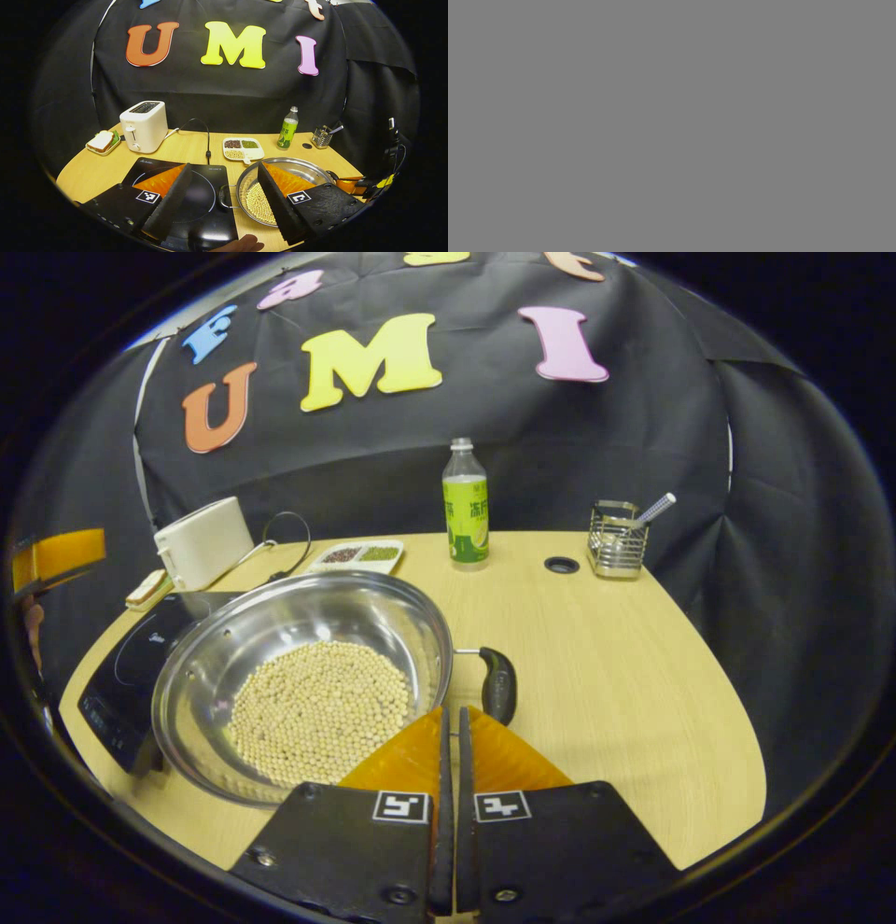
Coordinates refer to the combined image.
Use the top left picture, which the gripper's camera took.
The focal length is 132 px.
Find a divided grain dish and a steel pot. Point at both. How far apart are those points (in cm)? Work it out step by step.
Divided grain dish: at (243, 147), depth ≈ 47.3 cm
Steel pot: at (296, 163), depth ≈ 33.5 cm
Offset in the image plane ≈ 15.4 cm
Depth offset = 47.3 - 33.5 = 13.8 cm
Straight-line distance = √(offset in the image plane² + depth offset²) = √(15.4² + 13.8²) = 20.7 cm
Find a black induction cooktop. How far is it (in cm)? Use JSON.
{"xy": [200, 200], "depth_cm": 21.8}
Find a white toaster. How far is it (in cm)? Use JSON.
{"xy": [142, 126], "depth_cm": 35.6}
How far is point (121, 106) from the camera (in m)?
0.602
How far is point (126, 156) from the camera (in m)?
0.334
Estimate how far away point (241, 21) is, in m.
0.584
